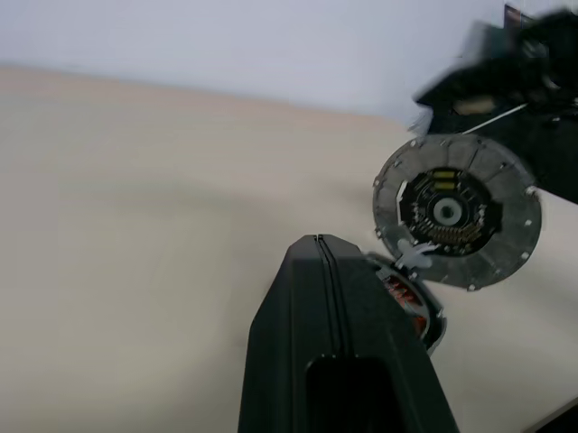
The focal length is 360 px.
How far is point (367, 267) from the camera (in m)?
0.07
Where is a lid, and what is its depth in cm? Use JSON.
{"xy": [456, 196], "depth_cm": 17.4}
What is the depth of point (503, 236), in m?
0.16
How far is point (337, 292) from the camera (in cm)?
6.7
